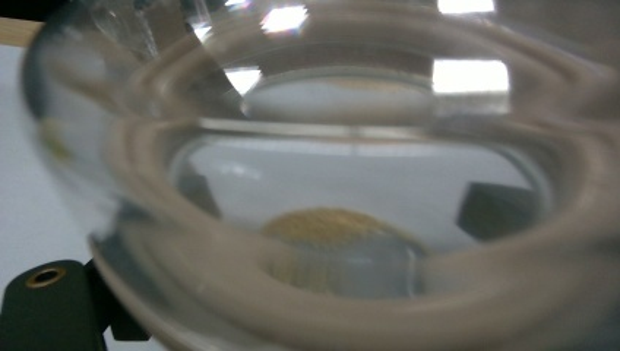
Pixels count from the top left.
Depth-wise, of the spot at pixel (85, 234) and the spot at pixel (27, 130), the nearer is the spot at pixel (85, 234).
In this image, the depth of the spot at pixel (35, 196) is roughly 160 millimeters.
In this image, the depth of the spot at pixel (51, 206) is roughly 154 millimeters.
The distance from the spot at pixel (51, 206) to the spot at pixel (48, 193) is 12 millimeters.
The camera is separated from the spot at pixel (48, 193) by 162 millimeters.
